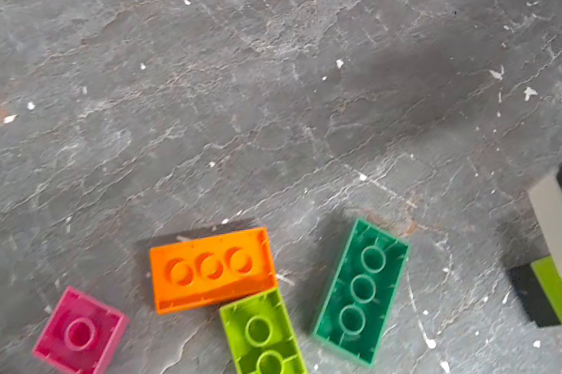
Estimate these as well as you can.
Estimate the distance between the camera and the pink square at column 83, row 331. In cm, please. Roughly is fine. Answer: 23
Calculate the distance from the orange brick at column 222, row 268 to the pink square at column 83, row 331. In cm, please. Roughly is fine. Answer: 7
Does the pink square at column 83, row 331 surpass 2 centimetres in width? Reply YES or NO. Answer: YES
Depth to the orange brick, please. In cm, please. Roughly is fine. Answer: 25
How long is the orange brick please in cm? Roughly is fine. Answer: 6
